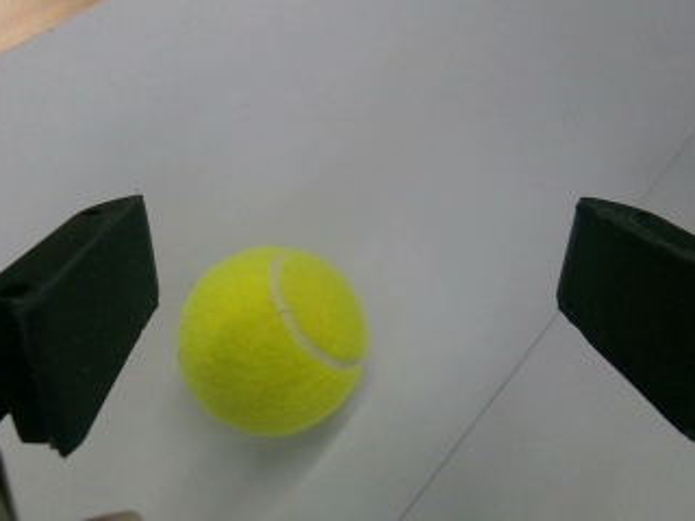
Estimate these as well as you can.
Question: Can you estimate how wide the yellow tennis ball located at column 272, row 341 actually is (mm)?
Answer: around 61 millimeters

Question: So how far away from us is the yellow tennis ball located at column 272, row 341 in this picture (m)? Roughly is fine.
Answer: around 0.14 meters

